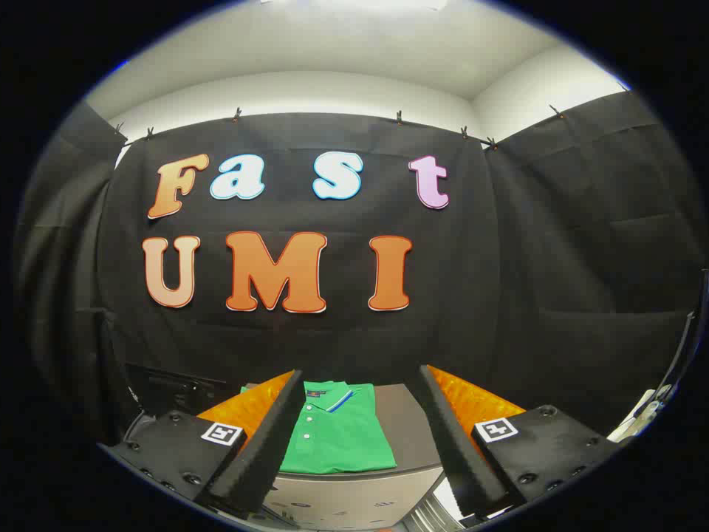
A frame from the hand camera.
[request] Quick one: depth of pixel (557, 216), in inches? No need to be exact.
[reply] approx. 25 inches
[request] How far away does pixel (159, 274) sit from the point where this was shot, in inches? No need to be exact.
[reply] approx. 28 inches
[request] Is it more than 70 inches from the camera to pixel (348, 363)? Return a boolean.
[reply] false
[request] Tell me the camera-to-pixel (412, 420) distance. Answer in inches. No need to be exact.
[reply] approx. 15 inches
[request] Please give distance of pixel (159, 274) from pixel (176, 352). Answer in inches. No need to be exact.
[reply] approx. 15 inches
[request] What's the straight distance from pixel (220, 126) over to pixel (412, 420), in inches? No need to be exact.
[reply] approx. 55 inches
